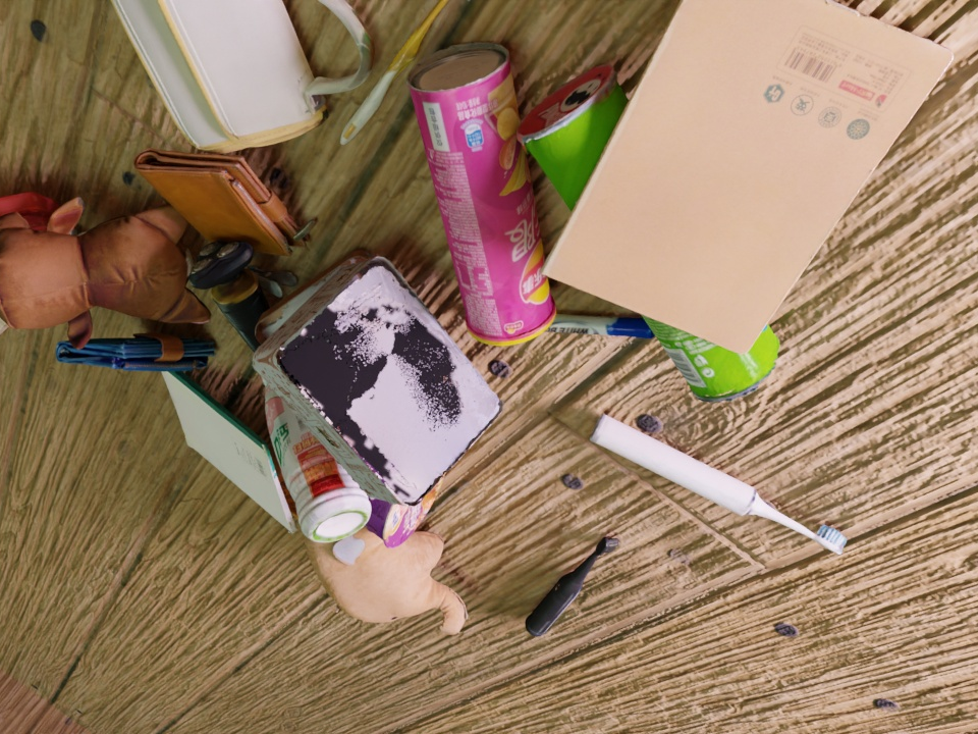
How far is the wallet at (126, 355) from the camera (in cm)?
97.8
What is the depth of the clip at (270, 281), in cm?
88.4
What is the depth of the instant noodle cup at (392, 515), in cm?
94.6
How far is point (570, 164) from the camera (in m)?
0.59
